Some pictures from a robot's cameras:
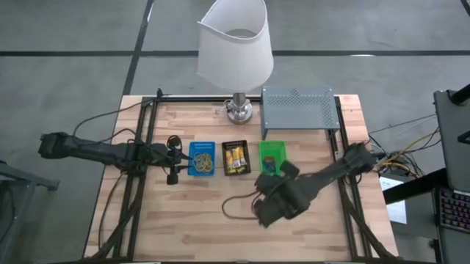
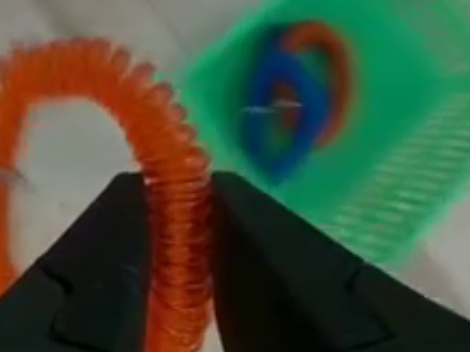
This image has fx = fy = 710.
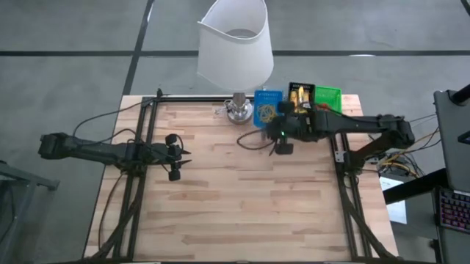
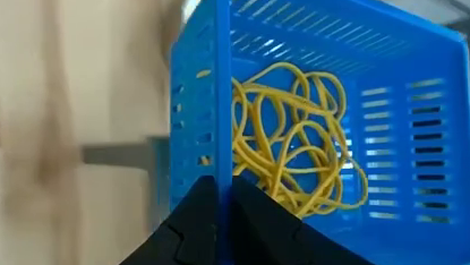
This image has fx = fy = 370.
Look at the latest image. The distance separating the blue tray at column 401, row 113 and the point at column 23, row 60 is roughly 10.6 inches.
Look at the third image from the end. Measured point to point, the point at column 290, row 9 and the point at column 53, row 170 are 5.4 inches apart.
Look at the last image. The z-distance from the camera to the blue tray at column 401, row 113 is 9.1 inches.
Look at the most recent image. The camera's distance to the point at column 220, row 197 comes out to 3.8 inches.
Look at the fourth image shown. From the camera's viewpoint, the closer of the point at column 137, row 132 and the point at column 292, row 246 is the point at column 292, row 246.
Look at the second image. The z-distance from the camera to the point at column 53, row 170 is 11.6 inches.
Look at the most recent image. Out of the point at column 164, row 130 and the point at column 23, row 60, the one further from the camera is the point at column 164, row 130.
